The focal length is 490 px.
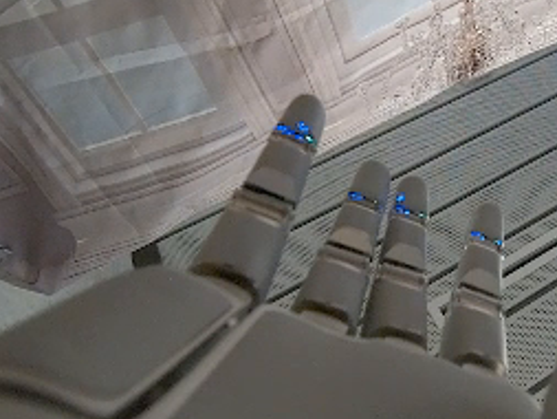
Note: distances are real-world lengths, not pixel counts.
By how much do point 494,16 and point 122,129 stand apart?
0.52 metres

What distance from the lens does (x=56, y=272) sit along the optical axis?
2.802 ft

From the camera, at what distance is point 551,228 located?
1.30 meters

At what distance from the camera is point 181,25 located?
2.010 feet

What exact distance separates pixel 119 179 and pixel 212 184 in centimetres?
10.6

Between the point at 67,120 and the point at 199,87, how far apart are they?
15.4 centimetres

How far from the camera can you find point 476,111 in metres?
1.67

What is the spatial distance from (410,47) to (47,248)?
0.56 m

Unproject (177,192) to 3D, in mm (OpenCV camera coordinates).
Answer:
(-121, -19, 747)

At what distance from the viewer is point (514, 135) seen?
1547 millimetres

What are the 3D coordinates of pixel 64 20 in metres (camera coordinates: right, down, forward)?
(-0.202, -0.179, 0.627)

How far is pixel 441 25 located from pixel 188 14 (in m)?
0.32

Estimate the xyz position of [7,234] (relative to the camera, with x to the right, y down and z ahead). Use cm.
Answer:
(-33.1, 3.4, 81.9)

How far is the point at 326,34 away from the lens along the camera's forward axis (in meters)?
0.63

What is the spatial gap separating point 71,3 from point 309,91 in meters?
0.25

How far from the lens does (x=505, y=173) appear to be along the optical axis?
147.3 centimetres

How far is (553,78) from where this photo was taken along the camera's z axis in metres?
1.63

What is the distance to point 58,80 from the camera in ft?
2.20
